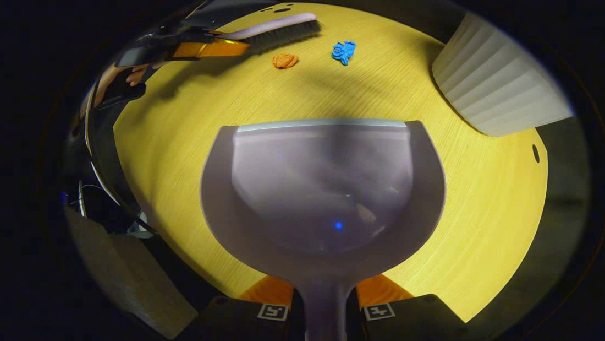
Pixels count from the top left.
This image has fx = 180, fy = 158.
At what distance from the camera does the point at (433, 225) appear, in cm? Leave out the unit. 9.4
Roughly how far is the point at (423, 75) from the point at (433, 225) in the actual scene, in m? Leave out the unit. 0.256
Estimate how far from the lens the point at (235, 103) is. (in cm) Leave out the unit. 23.0
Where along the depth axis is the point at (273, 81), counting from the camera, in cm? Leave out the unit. 22.7
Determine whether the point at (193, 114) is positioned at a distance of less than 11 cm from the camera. No
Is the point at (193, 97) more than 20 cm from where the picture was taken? Yes
